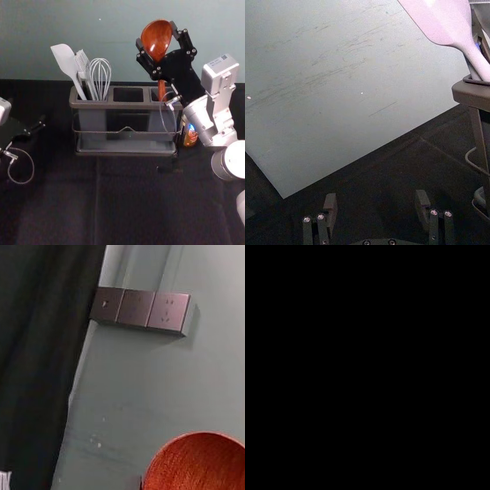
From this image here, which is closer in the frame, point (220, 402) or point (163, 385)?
point (220, 402)

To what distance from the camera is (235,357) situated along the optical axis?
688mm

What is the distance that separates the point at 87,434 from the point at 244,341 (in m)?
0.43

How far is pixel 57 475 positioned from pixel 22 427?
149 mm

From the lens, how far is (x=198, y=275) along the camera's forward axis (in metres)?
0.77

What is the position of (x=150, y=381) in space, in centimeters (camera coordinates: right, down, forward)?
(6.6, 3.1, 79.0)

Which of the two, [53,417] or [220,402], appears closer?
[220,402]

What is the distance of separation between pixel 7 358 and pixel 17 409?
0.12 metres

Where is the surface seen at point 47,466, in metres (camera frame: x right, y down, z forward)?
(-0.172, 0.234, 0.862)

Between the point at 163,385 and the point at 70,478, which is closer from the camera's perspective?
the point at 163,385

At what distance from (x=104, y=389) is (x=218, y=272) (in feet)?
1.25

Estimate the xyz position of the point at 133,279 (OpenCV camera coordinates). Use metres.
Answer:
(0.028, -0.217, 0.861)

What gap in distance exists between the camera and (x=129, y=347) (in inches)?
33.06

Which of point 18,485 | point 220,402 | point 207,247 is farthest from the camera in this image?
point 18,485

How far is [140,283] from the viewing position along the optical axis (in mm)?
849

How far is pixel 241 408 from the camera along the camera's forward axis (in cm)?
66.4

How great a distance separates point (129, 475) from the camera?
775mm

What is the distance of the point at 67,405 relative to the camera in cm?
89.3

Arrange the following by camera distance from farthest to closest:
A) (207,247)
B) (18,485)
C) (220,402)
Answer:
(18,485) > (207,247) > (220,402)

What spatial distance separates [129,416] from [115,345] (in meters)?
0.18

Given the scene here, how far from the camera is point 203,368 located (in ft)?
2.38

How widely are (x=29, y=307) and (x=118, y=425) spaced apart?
0.34 metres

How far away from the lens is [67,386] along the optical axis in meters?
0.89
